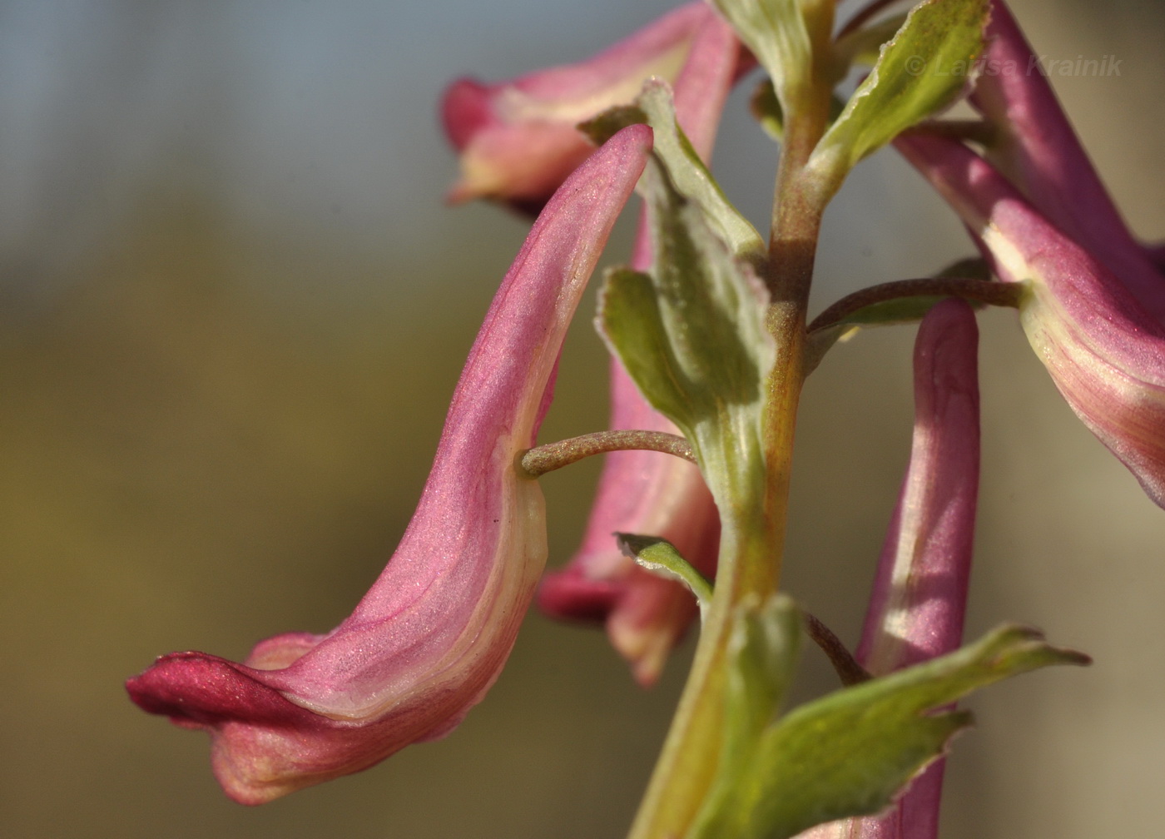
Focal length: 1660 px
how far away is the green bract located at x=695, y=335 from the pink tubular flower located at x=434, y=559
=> Roughly 0.01 m.
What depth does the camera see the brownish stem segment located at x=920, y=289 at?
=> Roughly 0.05 m.
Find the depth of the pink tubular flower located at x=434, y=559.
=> Roughly 0.05 m.
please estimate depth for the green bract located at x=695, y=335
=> Roughly 0.05 m.
